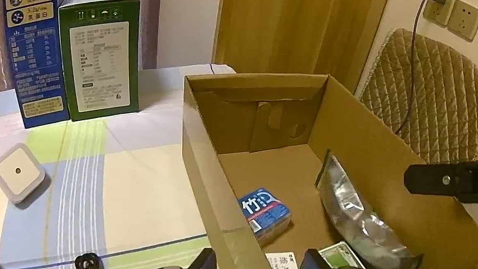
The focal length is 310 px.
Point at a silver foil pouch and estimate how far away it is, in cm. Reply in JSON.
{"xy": [350, 211], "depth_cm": 33.4}
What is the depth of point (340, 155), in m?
0.436
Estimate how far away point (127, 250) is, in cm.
31.2
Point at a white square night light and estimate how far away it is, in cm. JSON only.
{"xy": [19, 173], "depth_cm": 30.4}
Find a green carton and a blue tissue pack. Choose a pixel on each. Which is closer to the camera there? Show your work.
Green carton: pixel (104, 54), depth ≈ 39.9 cm
Blue tissue pack: pixel (264, 211), depth ≈ 34.3 cm
Comparison: 34.3 < 39.9
Closer to the camera: blue tissue pack
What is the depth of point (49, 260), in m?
0.274
